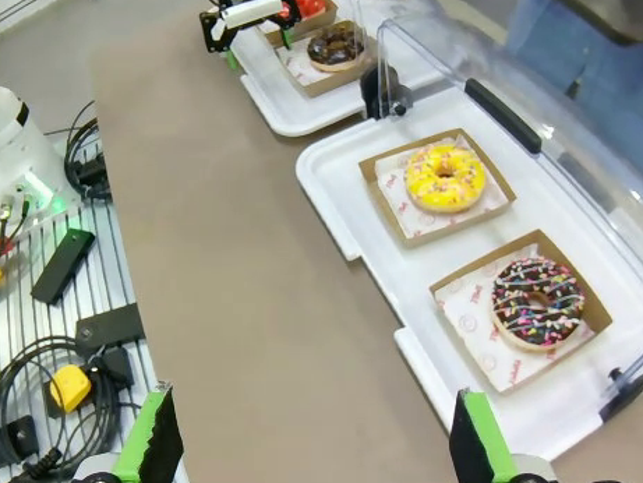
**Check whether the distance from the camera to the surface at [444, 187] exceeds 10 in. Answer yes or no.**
yes

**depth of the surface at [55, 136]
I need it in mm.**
approximately 1094 mm

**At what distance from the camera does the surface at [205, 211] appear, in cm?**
approximately 63.5 cm

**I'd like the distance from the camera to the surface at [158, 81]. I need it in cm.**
approximately 83.7 cm

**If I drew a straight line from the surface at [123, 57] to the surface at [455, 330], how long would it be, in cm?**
approximately 82.9 cm

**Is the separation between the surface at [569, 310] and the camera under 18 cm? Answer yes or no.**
no

